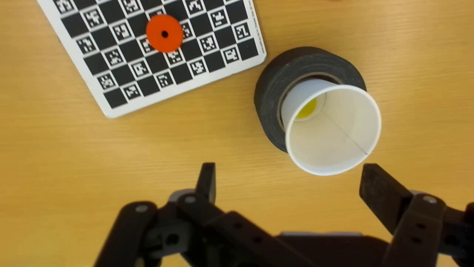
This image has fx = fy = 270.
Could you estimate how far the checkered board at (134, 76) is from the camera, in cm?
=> Estimated at 29.9 cm.
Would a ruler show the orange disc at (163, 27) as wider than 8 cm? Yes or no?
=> No
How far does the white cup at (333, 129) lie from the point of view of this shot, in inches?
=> 12.0 in or so.
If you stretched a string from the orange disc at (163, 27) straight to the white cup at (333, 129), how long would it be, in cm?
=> approx 21.1 cm
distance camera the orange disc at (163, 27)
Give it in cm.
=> Maybe 27.5 cm.
